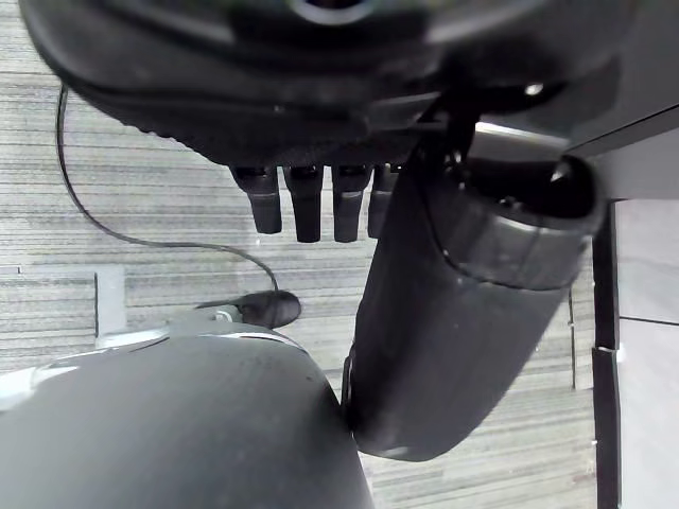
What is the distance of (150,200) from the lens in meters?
0.575

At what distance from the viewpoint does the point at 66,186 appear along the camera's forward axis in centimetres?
54.9

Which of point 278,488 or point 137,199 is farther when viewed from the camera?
point 137,199

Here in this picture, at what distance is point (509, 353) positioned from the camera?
0.189ft

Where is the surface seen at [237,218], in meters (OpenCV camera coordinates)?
(-0.222, -0.091, 0.604)

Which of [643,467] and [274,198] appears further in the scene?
[643,467]

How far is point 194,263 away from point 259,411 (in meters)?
0.572

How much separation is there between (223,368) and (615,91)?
11.6 cm

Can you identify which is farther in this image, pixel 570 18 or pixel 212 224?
pixel 212 224

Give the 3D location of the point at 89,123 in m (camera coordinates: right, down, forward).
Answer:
(-0.464, -0.253, 0.557)

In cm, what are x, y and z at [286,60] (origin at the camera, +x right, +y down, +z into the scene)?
(-1.0, -3.0, 4.6)

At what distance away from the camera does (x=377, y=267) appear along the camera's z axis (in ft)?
0.206

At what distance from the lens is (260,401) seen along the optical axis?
89 millimetres

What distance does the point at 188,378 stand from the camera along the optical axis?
0.319 ft

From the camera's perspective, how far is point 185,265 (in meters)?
0.584

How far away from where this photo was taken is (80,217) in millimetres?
553

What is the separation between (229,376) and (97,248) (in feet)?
2.032

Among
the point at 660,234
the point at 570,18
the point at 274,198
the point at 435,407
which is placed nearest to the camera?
the point at 570,18

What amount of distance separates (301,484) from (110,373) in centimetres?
7.5

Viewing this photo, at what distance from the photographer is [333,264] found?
0.641m

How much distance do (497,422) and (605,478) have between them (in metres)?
0.342

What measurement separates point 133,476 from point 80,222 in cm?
66.7

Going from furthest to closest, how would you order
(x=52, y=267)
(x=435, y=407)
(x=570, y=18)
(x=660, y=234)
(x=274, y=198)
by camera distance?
1. (x=660, y=234)
2. (x=52, y=267)
3. (x=274, y=198)
4. (x=435, y=407)
5. (x=570, y=18)
